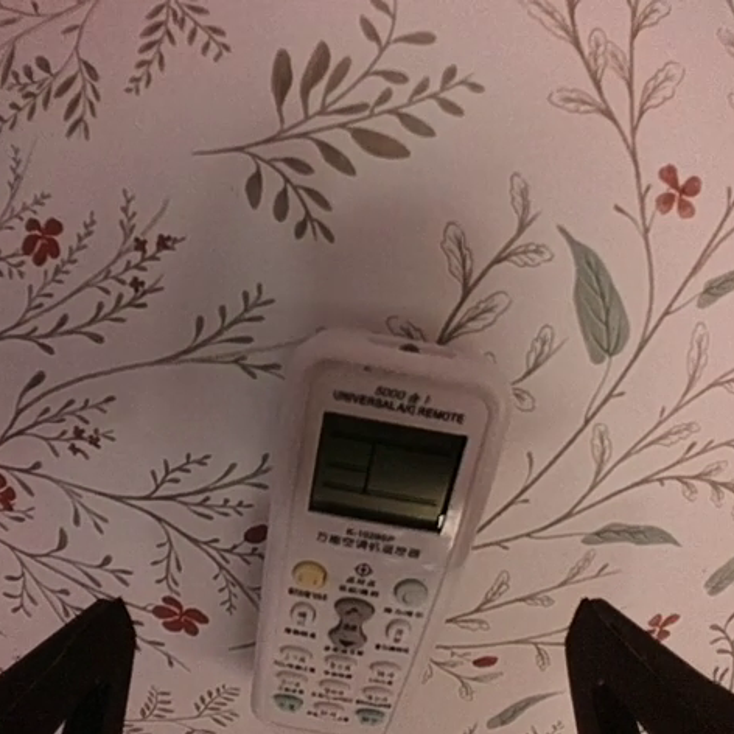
[request] State the distance between the gripper fingertips and the white remote control at pixel <392, 420>. (Unit: meters) Tell me briefly.
[reply] My estimate: 0.045 m.
